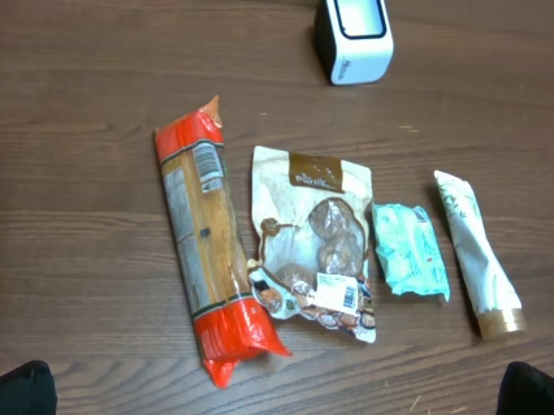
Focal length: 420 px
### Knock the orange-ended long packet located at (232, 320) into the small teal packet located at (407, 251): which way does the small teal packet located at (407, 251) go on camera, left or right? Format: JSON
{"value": "right"}

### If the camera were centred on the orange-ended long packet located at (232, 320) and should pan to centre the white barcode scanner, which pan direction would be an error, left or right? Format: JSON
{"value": "left"}

